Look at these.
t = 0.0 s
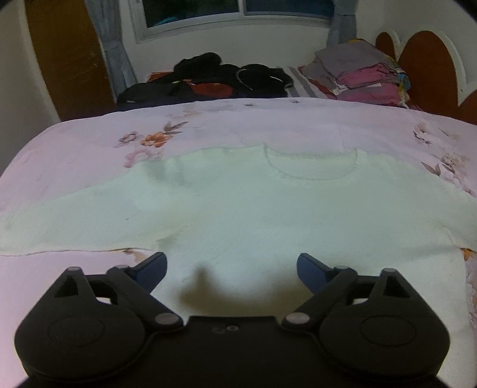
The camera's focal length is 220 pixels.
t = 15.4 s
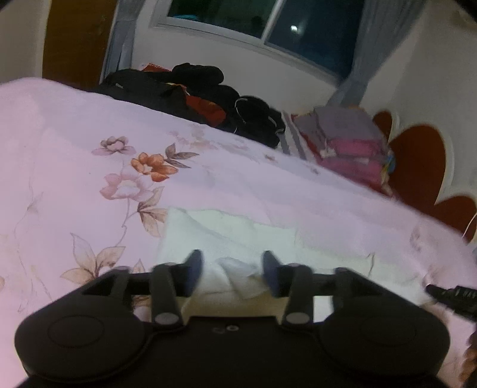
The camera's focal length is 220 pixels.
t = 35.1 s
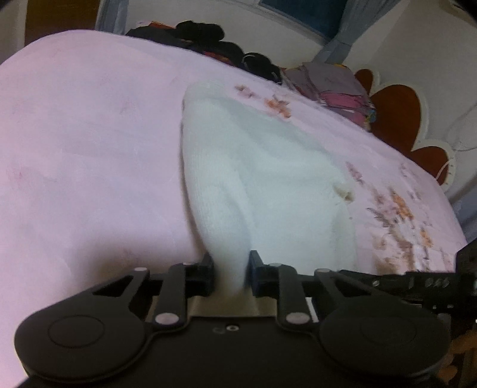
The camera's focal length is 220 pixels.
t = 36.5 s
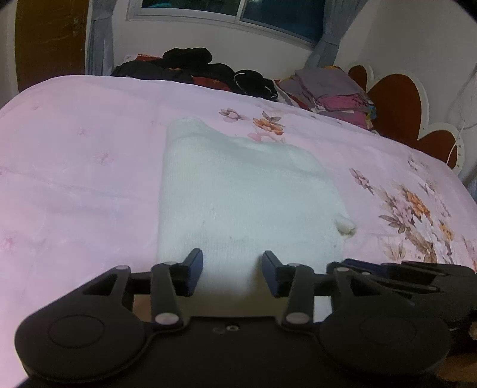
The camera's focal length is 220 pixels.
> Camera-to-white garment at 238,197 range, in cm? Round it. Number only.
18
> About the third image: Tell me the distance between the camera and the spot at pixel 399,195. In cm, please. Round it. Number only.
46
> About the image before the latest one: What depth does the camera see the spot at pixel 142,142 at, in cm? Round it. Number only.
21
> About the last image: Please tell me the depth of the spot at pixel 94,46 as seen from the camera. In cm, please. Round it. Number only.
111
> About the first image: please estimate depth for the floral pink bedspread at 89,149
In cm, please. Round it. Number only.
39
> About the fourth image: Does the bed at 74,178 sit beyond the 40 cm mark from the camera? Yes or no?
No
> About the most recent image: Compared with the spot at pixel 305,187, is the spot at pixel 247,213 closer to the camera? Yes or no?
Yes
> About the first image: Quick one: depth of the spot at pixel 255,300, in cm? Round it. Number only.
19
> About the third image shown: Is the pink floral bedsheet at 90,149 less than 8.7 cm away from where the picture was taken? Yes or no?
No
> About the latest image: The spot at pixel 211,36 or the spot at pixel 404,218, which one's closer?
spot at pixel 404,218
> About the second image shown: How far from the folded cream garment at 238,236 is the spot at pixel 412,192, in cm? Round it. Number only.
144
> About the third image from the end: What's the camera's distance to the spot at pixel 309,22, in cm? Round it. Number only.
126
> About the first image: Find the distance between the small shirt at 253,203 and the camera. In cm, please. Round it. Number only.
26
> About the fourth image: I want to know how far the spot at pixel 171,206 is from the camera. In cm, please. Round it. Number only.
17
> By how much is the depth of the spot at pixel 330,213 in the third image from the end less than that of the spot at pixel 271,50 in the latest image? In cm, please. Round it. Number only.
125
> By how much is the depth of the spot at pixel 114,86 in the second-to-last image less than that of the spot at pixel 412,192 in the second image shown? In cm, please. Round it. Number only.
85
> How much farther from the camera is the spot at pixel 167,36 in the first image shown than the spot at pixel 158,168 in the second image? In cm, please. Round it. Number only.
114
